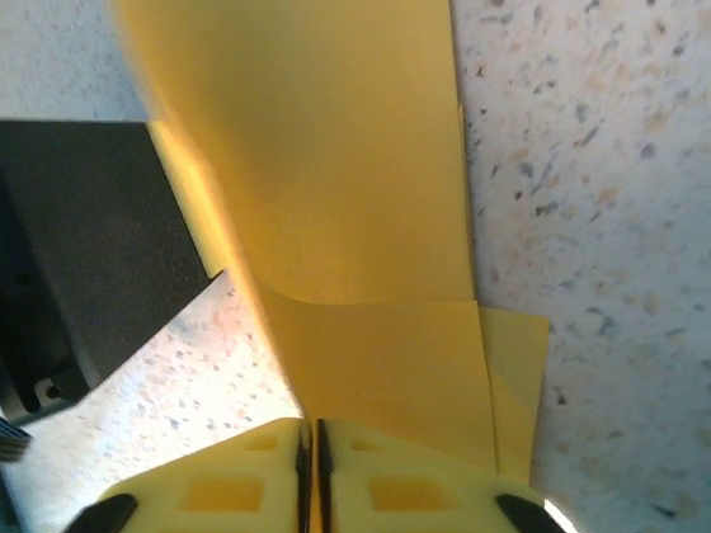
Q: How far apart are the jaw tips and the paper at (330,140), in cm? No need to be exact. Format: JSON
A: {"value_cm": 6}
